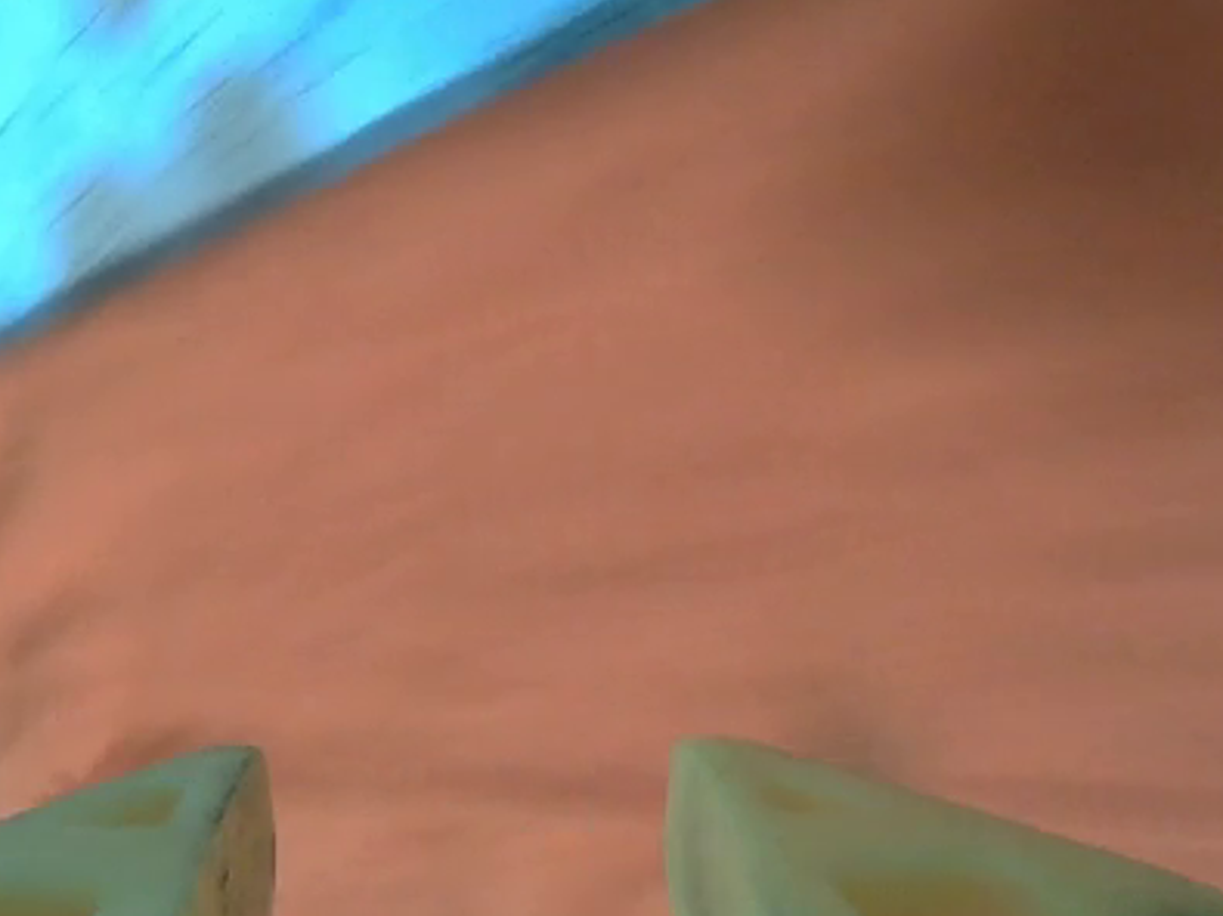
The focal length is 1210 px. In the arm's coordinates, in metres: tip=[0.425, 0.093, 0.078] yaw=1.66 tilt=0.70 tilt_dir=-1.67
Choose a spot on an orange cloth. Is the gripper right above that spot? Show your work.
Orange cloth: pixel (902, 369)
Where the gripper would land: (811, 506)
Gap right in the picture ~ 0.009 m
Gap up in the picture ~ 0.018 m
Picture right, in the arm's axes = (cos(yaw), sin(yaw)) = (cos(1.66), sin(1.66)) = (-0.089, 0.996)
Picture up, in the arm's axes = (-sin(yaw), cos(yaw)) = (-0.996, -0.089)
Move = gap right * picture right + gap up * picture up = 0.009 * (-0.089, 0.996) + 0.018 * (-0.996, -0.089) = (-0.019, 0.007) m
Target = tip + move = (0.425, 0.093) + (-0.019, 0.007) = (0.406, 0.100) m
Distance to move = sqrt((-0.019)**2 + 0.007**2) = 0.02025 m
Lined up (within 0.02 m)? 0.02025 >= 0.02, so no
